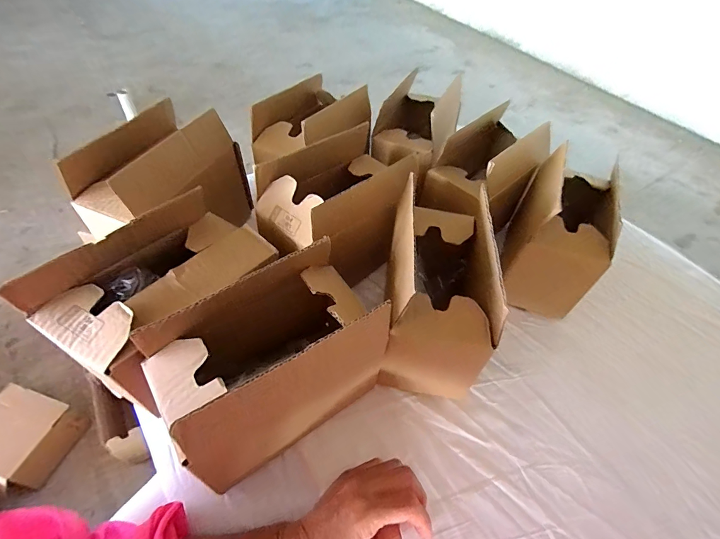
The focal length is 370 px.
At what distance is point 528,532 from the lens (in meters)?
0.34

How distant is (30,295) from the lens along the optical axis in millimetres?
286

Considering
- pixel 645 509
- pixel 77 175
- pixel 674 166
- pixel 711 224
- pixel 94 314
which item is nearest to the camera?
pixel 94 314

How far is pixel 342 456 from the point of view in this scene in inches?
14.36

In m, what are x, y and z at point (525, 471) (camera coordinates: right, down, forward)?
(0.167, 0.204, 0.370)

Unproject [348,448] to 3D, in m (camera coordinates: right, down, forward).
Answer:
(-0.011, 0.180, 0.369)

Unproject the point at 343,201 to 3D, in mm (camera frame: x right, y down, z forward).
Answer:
(-17, -71, 380)

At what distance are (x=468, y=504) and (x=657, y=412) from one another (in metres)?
0.25

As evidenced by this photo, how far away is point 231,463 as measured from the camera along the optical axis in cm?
28.7

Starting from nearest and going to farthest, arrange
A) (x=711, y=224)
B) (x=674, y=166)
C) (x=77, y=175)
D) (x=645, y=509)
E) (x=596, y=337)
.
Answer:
(x=645, y=509) < (x=77, y=175) < (x=596, y=337) < (x=711, y=224) < (x=674, y=166)

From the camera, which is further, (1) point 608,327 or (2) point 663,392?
(1) point 608,327

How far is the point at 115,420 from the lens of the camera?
2.678 feet

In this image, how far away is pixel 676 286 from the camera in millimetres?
552

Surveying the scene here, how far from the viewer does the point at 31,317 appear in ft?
0.98

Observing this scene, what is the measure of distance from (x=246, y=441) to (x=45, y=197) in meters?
1.55

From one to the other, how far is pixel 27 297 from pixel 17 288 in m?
0.02

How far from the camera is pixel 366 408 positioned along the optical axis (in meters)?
0.40

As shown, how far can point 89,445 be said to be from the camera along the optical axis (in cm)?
88.6

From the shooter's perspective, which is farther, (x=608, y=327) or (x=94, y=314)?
(x=608, y=327)

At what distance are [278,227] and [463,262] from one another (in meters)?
0.23

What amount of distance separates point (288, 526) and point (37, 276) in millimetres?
286

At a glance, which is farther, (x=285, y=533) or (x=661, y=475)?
(x=661, y=475)

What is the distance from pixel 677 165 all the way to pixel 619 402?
2457 mm
